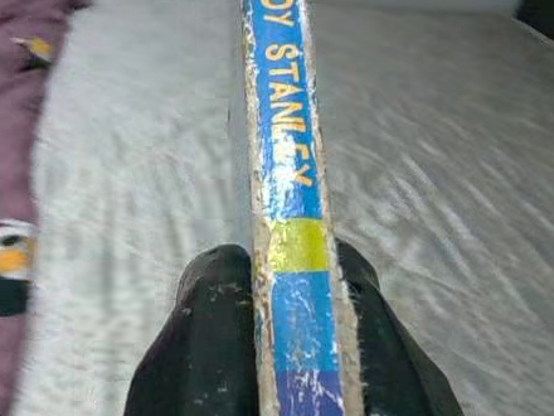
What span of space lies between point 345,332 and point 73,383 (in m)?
0.429

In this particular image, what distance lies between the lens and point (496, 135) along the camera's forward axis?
93.7 cm

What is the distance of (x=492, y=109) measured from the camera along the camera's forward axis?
1.024 metres

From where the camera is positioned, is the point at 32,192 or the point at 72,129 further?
the point at 72,129

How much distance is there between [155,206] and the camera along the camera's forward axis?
2.055 feet

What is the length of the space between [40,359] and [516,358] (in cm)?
46.7

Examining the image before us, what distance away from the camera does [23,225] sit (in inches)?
21.40

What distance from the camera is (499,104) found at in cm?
104.7

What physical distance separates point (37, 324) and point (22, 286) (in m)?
0.043

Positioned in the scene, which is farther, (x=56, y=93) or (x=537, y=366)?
(x=56, y=93)

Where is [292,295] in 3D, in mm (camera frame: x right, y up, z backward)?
(2, -11, -63)

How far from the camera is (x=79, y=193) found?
622mm

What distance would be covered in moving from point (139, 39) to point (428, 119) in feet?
1.861

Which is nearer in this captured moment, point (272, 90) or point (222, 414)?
point (222, 414)

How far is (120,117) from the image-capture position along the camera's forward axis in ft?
2.528

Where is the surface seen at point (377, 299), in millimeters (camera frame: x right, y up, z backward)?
(14, -13, -75)

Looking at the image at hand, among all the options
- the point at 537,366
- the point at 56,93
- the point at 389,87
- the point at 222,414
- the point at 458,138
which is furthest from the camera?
the point at 389,87

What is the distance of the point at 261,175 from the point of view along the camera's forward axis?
0.072m

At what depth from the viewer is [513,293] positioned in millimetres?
613

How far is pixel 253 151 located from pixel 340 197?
2.087 feet

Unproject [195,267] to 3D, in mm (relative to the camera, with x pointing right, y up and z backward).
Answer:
(-14, -10, -89)

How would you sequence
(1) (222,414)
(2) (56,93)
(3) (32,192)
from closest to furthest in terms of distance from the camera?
(1) (222,414) → (3) (32,192) → (2) (56,93)

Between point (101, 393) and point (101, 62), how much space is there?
65.9 cm
